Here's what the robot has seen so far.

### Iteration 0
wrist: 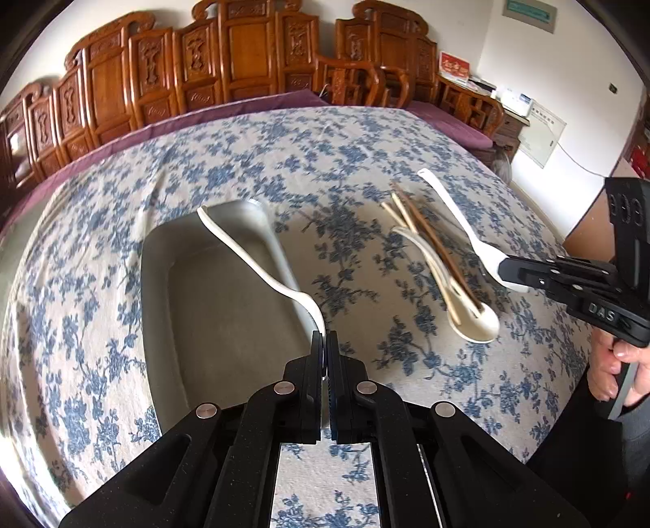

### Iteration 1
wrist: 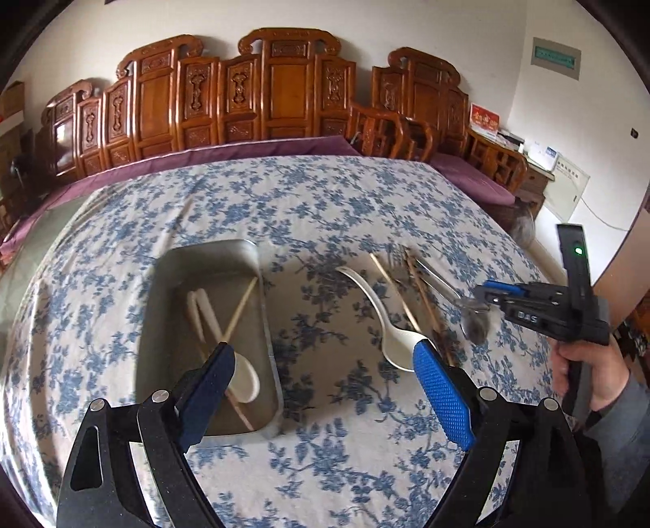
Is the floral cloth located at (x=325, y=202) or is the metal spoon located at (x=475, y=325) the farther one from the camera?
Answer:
floral cloth
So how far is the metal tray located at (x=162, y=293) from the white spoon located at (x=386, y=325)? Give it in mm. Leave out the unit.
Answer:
255
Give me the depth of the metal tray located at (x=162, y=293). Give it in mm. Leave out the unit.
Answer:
234

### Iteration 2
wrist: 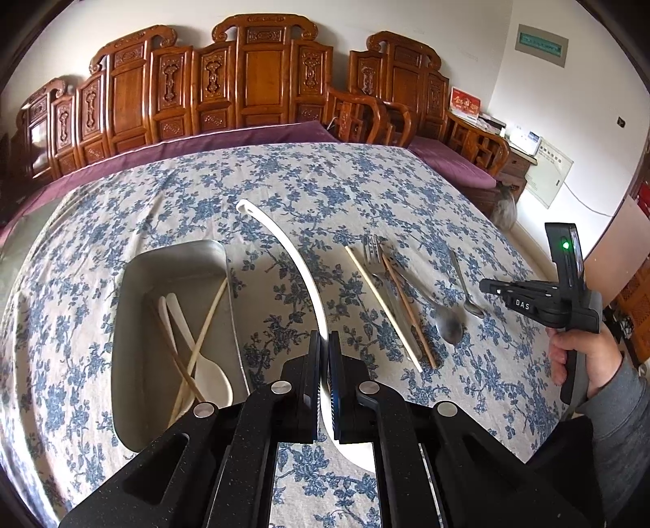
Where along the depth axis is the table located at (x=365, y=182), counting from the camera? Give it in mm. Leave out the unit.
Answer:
492
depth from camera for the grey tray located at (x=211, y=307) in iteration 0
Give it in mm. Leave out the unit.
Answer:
213
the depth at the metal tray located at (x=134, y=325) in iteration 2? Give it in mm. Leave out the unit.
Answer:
202
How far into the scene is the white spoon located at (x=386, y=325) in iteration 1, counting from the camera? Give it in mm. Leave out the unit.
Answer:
272
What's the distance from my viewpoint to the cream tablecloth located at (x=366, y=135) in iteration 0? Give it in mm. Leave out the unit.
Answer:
464
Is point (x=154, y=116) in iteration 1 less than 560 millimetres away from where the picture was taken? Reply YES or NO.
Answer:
NO.
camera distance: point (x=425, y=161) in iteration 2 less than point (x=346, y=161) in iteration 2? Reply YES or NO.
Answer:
NO.
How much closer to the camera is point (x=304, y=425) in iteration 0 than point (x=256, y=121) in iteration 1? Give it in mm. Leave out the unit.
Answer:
968
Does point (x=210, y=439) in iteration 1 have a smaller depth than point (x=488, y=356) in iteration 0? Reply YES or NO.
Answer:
YES.
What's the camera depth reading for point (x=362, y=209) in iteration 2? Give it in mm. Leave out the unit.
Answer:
420
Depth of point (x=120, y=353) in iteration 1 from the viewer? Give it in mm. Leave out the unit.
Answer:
206
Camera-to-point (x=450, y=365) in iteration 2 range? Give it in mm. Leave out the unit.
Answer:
244
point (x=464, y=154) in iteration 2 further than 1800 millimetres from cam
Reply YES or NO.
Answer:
NO.
